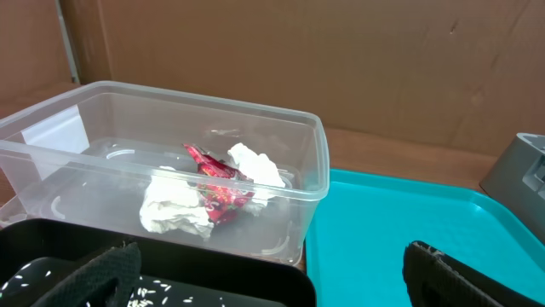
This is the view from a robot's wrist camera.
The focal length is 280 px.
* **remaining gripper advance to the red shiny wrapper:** 12.9 cm.
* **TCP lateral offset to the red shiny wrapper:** Left: 4.2 cm.
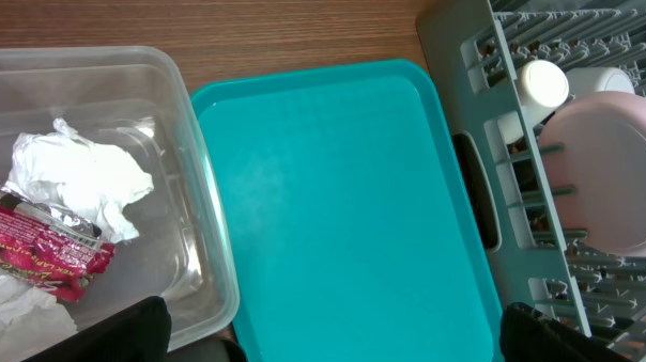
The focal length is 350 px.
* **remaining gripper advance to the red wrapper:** 11.7 cm.
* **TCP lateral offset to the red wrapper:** Left: 19.1 cm.
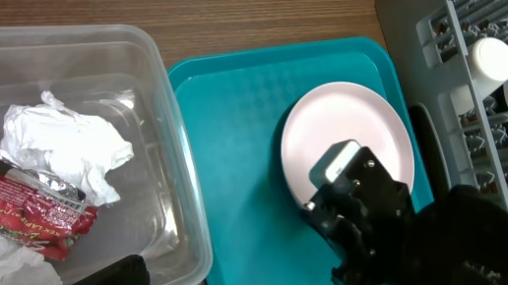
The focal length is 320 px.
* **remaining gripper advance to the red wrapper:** 11.6 cm.
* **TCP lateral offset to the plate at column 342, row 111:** Right: 4.8 cm.
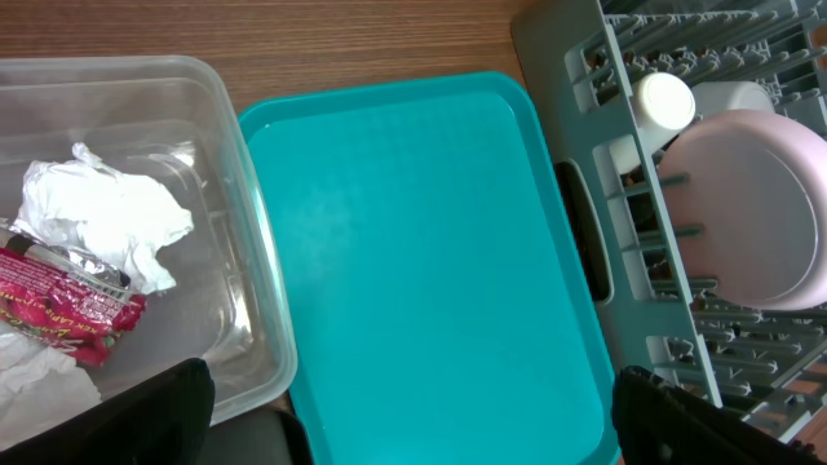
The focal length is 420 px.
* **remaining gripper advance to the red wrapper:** 11.7 cm.
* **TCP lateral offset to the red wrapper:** Left: 19.0 cm.
